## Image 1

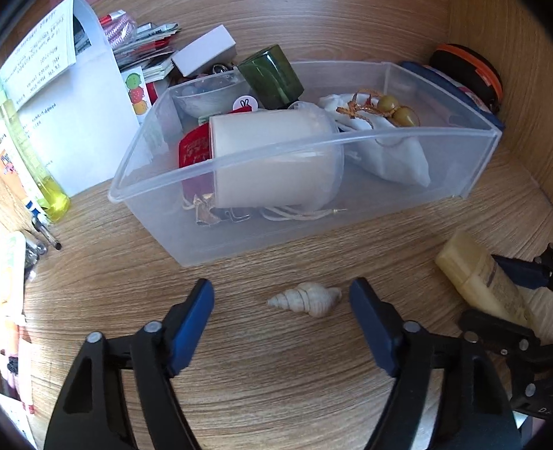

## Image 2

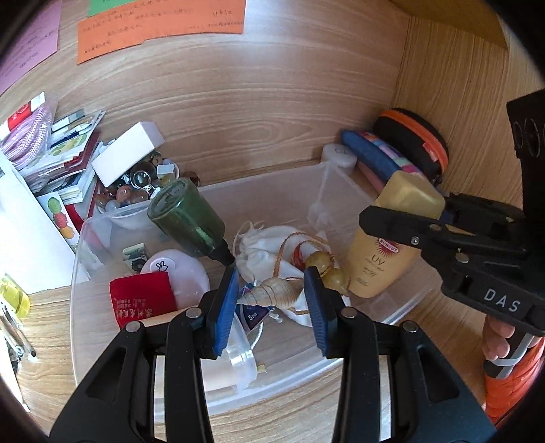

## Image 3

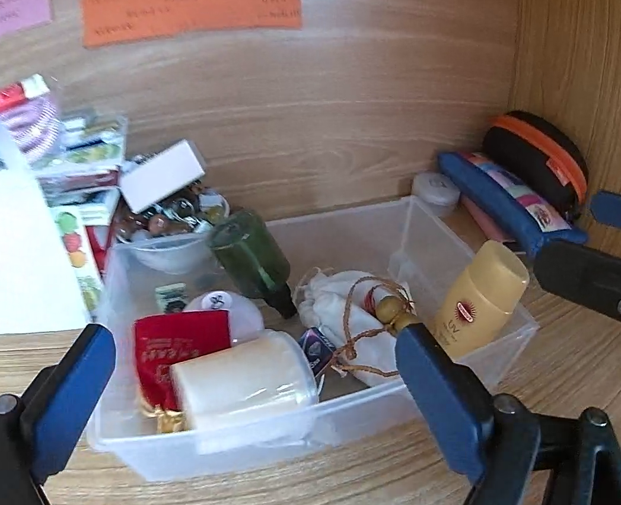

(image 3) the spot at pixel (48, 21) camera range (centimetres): 21
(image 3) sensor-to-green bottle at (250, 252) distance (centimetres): 23
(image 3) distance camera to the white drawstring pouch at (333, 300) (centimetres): 24
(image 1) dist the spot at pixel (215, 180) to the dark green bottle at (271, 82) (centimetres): 13
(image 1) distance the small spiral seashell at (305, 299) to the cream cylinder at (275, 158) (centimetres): 7
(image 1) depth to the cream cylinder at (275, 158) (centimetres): 9
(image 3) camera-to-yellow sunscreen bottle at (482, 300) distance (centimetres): 21
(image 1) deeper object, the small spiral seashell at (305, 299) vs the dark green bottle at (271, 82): dark green bottle
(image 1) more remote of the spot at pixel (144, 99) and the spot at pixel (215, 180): spot at pixel (144, 99)
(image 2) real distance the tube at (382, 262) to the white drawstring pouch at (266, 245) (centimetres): 9
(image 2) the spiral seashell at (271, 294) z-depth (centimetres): 11
